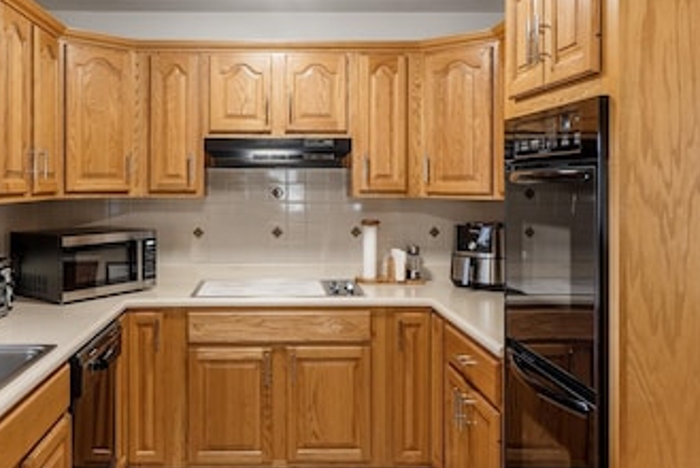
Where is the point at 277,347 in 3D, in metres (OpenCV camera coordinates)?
(-0.34, 0.52, 3.25)

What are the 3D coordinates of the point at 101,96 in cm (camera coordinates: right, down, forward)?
(-123, -67, 324)

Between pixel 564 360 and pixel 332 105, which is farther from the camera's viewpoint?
pixel 332 105

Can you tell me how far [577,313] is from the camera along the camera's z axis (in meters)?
1.81

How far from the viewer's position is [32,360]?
2.11m

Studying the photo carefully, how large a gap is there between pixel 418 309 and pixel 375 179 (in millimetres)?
704

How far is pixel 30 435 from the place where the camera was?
1.94 meters

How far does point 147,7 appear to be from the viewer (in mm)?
3538

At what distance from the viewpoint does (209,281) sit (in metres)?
3.71

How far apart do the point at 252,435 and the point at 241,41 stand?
1.91 meters

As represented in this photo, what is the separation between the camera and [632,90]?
1.61 m

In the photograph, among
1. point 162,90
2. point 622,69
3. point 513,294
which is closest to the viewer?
point 622,69

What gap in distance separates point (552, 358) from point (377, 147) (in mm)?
1804

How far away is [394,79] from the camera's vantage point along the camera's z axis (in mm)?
3540

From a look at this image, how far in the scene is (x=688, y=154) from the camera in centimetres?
164

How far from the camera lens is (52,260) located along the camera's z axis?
302 cm

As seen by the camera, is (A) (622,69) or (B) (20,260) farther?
(B) (20,260)

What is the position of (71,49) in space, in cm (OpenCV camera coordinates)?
(-134, -88, 312)

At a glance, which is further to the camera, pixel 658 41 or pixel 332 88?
pixel 332 88

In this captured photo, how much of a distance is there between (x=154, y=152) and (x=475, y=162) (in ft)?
5.28

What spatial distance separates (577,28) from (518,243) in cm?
70

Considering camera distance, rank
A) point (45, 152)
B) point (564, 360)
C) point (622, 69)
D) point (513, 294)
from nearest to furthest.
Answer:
point (622, 69), point (564, 360), point (513, 294), point (45, 152)

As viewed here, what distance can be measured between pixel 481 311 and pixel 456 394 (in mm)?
357
